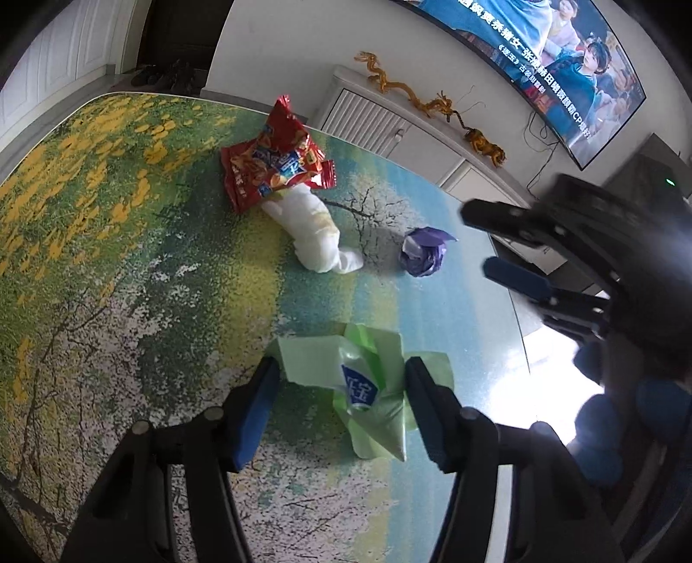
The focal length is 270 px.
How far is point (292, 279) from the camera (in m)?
0.160
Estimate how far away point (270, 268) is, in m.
0.156
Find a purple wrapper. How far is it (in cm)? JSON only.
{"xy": [424, 247], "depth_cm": 18.1}
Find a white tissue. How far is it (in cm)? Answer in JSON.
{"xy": [299, 210], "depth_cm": 15.0}
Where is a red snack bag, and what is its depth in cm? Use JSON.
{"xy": [284, 157], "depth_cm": 15.2}
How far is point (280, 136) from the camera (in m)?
0.151
